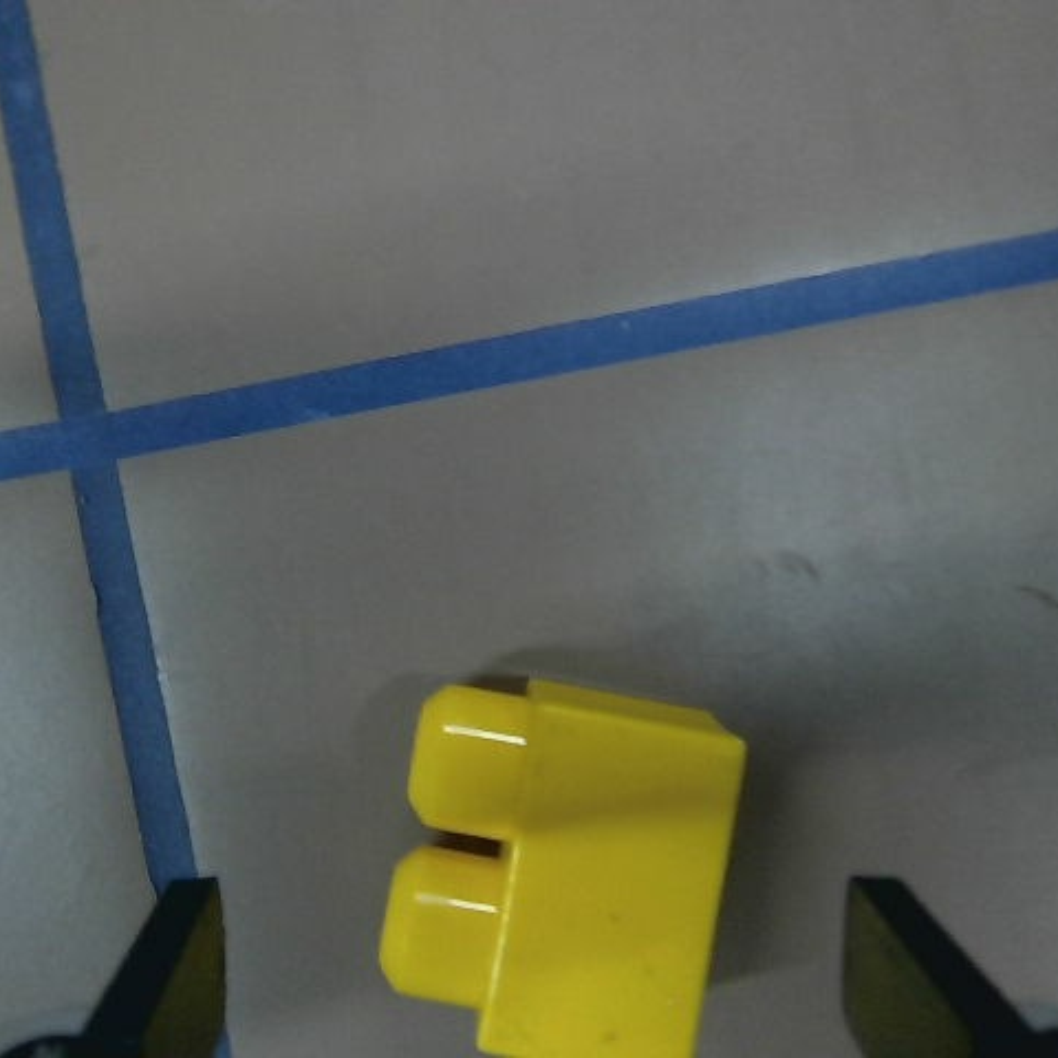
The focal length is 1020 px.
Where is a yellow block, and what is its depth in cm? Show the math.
Position in the image: (571, 935)
Edges: (421, 850), (716, 902)
Size in the image = √((716 - 421)² + (902 - 850)²) = 300 px
Real size ≈ 5.2 cm
Distance = focal length × real size / size in the image = 1020 × 5.2 / 300 = 17.7 cm
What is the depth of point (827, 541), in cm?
20.1
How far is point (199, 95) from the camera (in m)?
0.20
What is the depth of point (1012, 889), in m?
0.20
